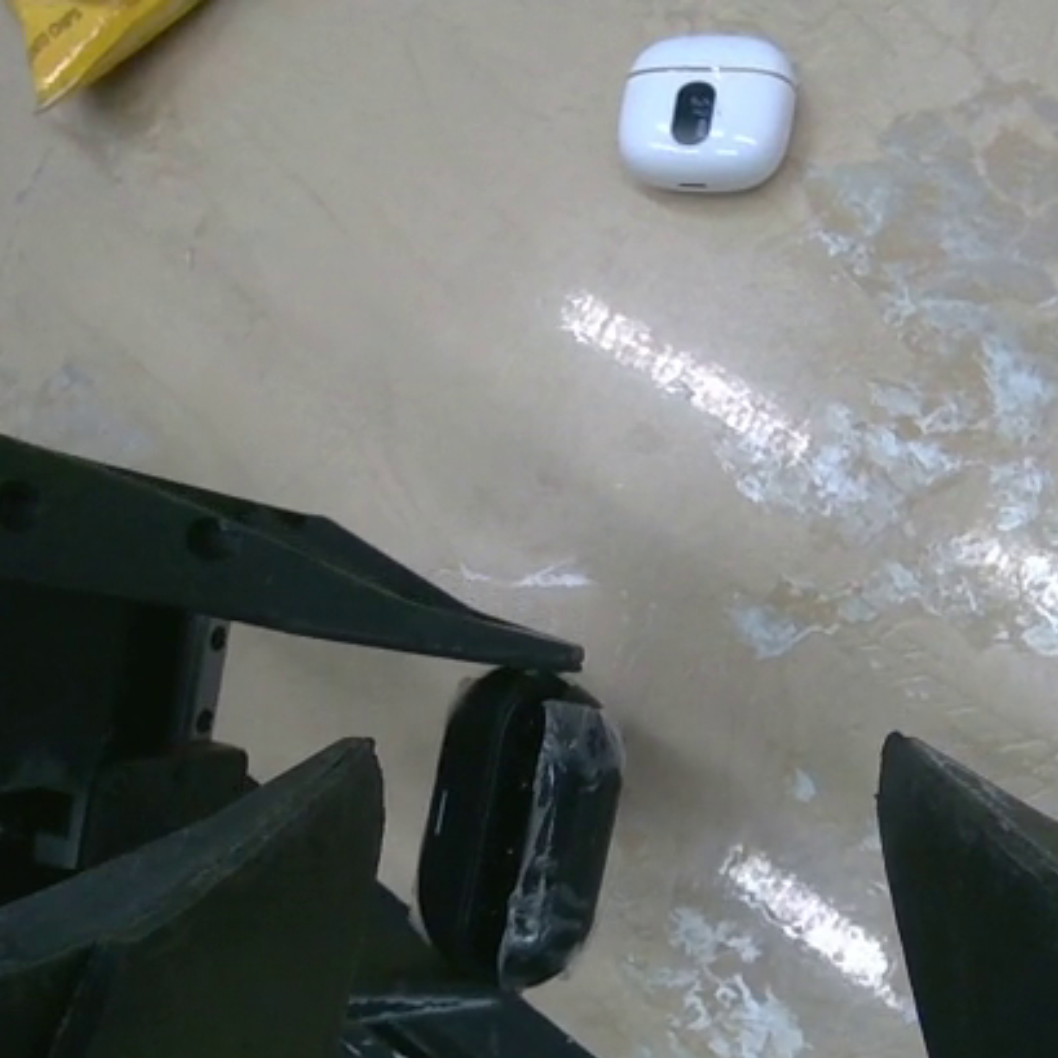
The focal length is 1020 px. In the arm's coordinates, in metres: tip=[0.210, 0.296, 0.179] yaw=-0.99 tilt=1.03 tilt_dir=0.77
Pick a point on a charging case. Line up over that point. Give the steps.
Charging case: pixel (710, 97)
Where the gripper would land: (798, 762)
Gap right in the picture: about -0.016 m
Gap up in the picture: about 0.196 m
Picture right, in the arm's axes = (cos(yaw), sin(yaw)) = (cos(-0.99), sin(-0.99)) = (0.549, -0.836)
Picture up, in the arm's axes = (-sin(yaw), cos(yaw)) = (0.836, 0.549)
Move = gap right * picture right + gap up * picture up = -0.016 * (0.549, -0.836) + 0.196 * (0.836, 0.549) = (0.155, 0.121) m
New position = tip + move = (0.210, 0.296) + (0.155, 0.121) = (0.365, 0.417) m
Length of the move = sqrt(0.155^2 + 0.121^2) = 0.197 m
Already lined up (within 0.02 m)? 0.197 >= 0.02, so no
